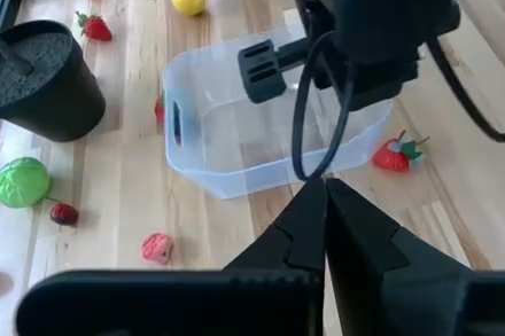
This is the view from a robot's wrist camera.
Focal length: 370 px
the small red fruit at x=65, y=216 offset above or below gripper aim (wrist camera) (m; positive means down) = 0.15
the black pot at x=60, y=111 lateral side vs the fingertips = left
forward end effector travel left to the black pot at x=60, y=111 (m) = 0.27
